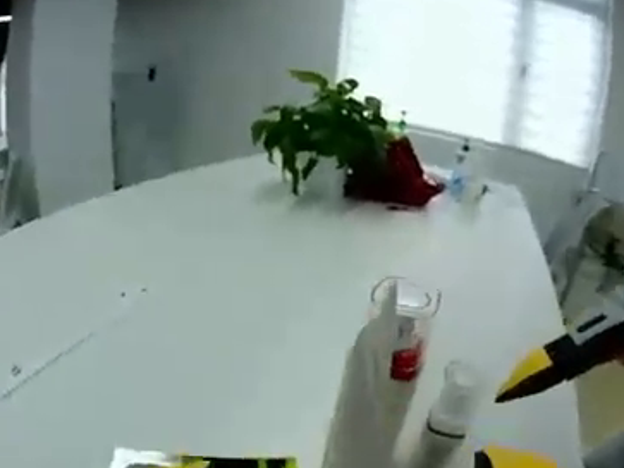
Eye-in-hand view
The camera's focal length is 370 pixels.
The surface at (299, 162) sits 961 mm from the camera.
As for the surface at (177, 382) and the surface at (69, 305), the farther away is the surface at (69, 305).
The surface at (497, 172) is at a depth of 2120 mm.
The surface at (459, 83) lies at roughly 2103 mm from the camera.
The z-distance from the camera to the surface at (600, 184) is 1758 mm.
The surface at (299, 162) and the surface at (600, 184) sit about 2007 mm from each other.
